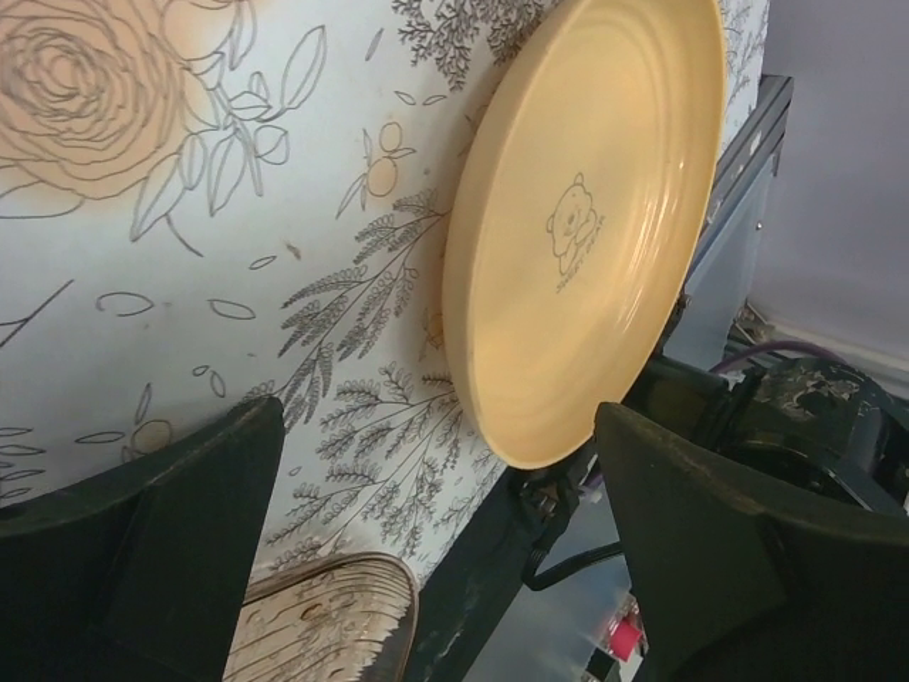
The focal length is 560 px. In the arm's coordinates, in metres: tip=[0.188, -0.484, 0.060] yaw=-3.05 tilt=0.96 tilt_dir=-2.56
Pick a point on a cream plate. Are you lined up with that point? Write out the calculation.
Cream plate: at (588, 178)
Going straight down, the gripper lands at: (344, 370)
Offset right in the picture ≈ 0.130 m
Offset up in the picture ≈ 0.039 m
Picture right, in the arm's axes = (cos(yaw), sin(yaw)) = (cos(-3.05), sin(-3.05)) = (-0.996, -0.091)
Picture up, in the arm's axes = (-sin(yaw), cos(yaw)) = (0.091, -0.996)
Move = offset right × picture right + offset up × picture up = 0.130 × (-0.996, -0.091) + 0.039 × (0.091, -0.996) = (-0.126, -0.051) m
Goal = tip + move = (0.188, -0.484) + (-0.126, -0.051) = (0.062, -0.535) m
Length of the move = √((-0.126)² + (-0.051)²) = 0.136 m
Lined up (within 0.02 m)? 0.136 ≥ 0.02, so no
